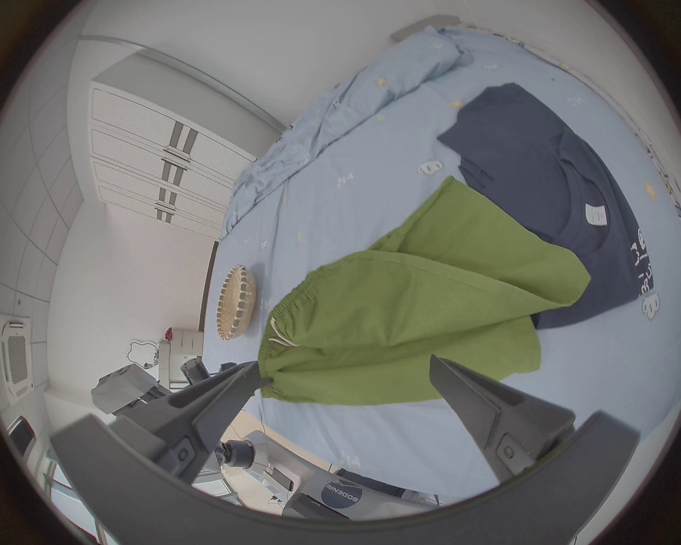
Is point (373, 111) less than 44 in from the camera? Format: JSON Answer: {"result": true}
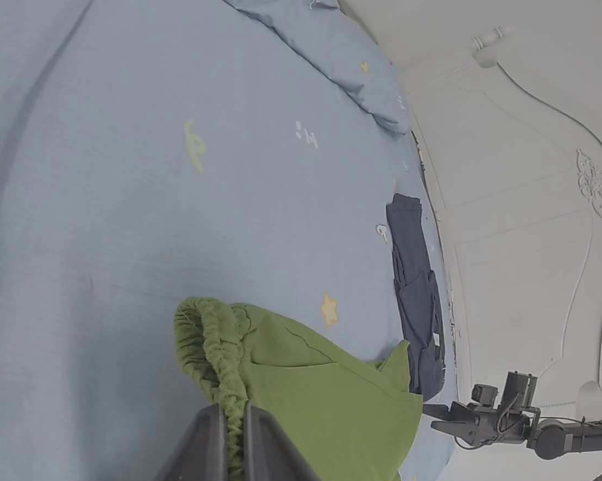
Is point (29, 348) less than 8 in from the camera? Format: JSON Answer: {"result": true}
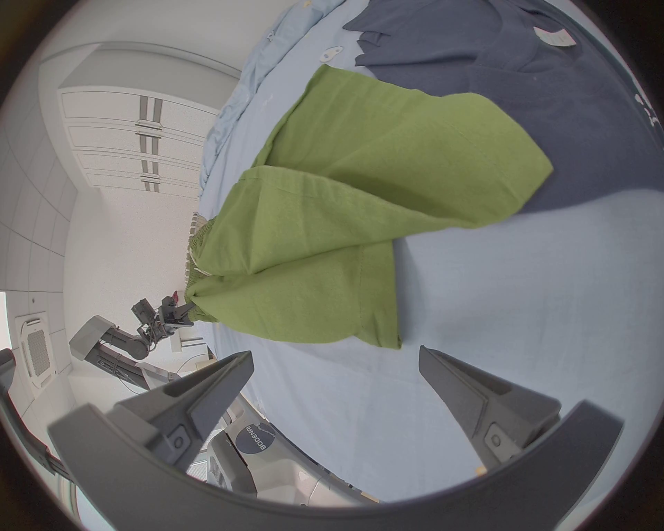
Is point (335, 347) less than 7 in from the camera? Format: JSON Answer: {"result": true}
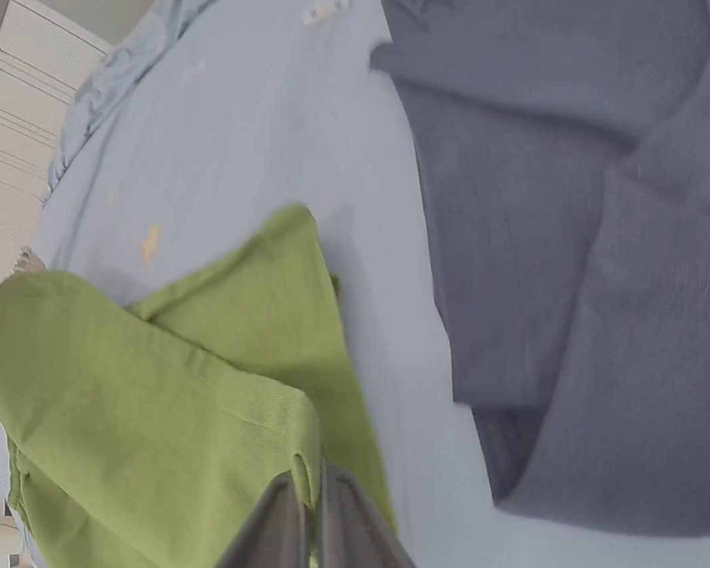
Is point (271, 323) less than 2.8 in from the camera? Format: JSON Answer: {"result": false}
